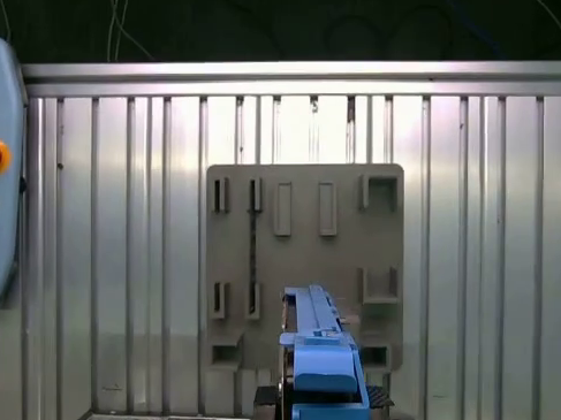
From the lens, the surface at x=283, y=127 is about 19.5 inches away.
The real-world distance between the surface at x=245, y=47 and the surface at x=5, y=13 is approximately 29.3 inches.
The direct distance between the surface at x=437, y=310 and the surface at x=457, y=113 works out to 8.3 inches.
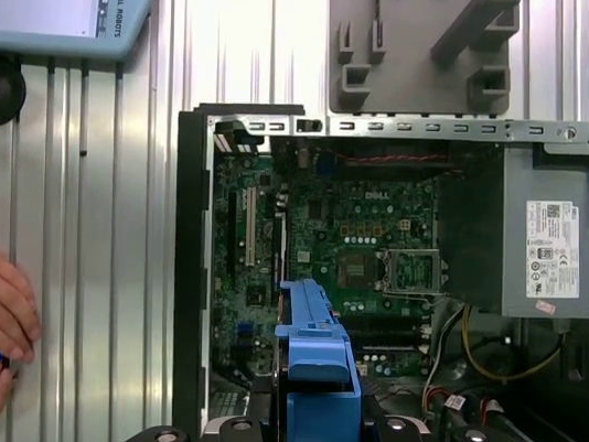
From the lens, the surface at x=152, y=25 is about 20.2 inches away.
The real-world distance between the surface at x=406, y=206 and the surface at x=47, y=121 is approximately 16.9 inches.
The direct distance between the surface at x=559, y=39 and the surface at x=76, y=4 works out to 21.9 inches.
